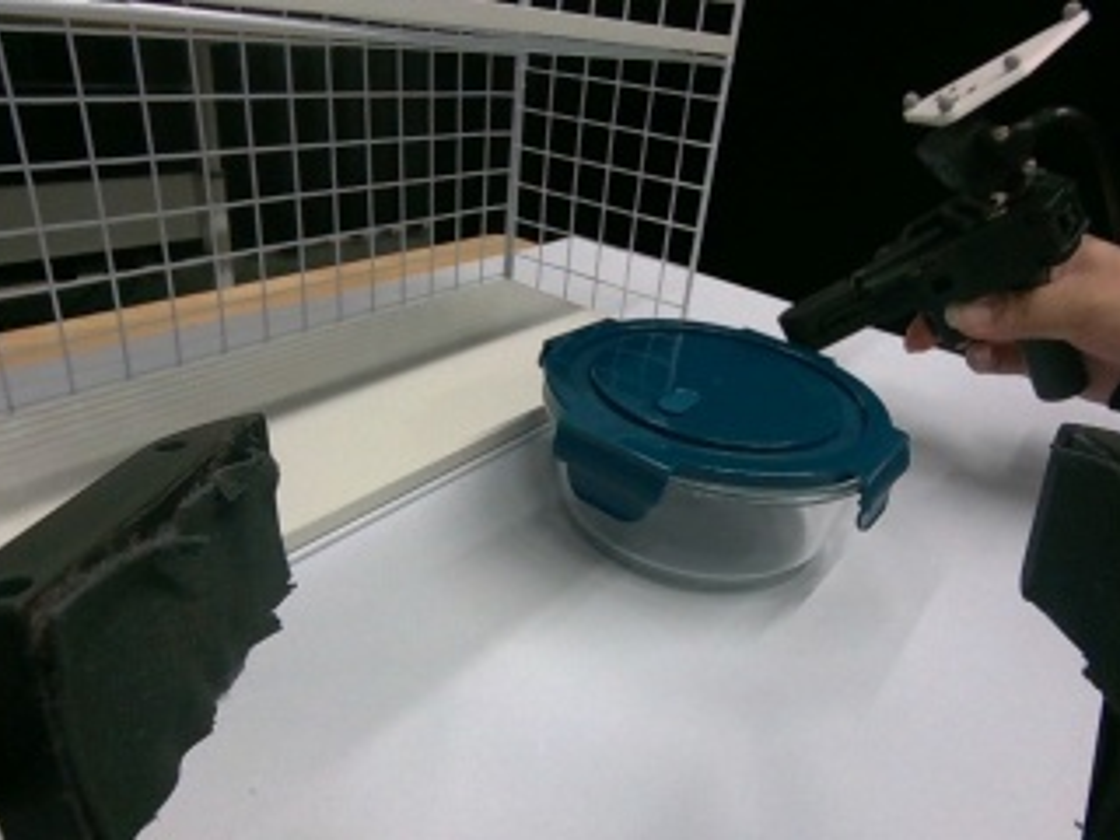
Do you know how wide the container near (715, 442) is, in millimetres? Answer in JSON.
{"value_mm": 145}
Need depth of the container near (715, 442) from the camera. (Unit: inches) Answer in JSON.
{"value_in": 11.3}
